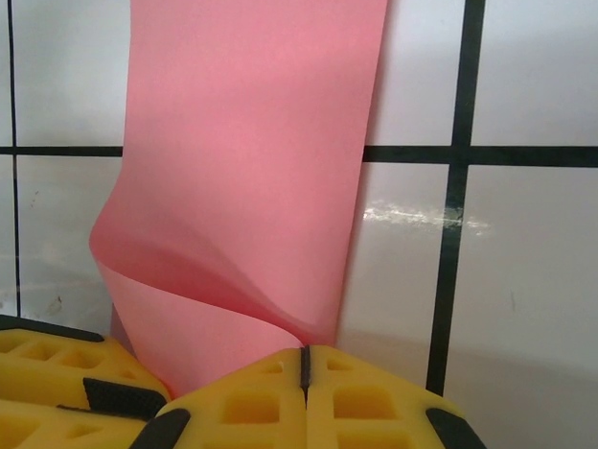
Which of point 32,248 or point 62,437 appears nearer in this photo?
point 62,437

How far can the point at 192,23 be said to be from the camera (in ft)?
0.385

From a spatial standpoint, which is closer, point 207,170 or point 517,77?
point 517,77

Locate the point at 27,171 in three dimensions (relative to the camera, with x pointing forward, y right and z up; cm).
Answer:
(17.5, -12.7, 2.5)

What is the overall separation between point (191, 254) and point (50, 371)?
0.159ft

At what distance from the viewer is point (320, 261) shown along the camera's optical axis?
0.099m

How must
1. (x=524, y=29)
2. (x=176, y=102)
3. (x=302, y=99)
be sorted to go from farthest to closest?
1. (x=176, y=102)
2. (x=302, y=99)
3. (x=524, y=29)

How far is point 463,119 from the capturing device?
80mm

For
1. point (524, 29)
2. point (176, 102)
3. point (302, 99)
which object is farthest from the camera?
point (176, 102)

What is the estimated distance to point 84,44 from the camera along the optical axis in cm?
14.7

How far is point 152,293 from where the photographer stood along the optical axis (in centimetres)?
12.7

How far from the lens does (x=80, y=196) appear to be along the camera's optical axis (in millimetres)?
155

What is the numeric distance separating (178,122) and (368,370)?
9.4 centimetres

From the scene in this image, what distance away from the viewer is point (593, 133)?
69 mm

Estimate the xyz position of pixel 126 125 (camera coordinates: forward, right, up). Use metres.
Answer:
(0.137, -0.063, 0.036)

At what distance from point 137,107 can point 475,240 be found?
117 millimetres

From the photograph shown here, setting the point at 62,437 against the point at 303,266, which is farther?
the point at 303,266

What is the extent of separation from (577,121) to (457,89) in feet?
0.075

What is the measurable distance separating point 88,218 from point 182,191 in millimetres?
57

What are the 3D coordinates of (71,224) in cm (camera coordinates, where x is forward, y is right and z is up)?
(15.9, -9.7, 0.0)

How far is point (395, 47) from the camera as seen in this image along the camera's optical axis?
3.41 inches

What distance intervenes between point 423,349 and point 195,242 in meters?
0.073

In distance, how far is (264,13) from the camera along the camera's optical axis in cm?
10.4
